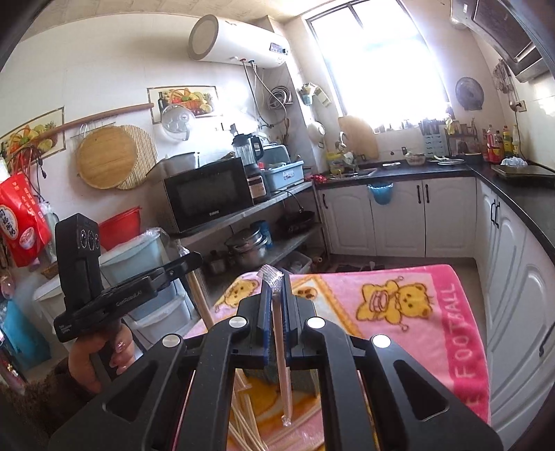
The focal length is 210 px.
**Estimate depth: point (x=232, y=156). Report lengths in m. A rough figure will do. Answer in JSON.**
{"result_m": 1.11}

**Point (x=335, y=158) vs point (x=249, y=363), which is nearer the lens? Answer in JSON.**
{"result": "point (x=249, y=363)"}

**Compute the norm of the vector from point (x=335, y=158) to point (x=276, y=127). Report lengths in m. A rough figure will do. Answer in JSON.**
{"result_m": 0.64}

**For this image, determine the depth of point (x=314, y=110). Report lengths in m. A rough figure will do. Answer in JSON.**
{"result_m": 1.92}

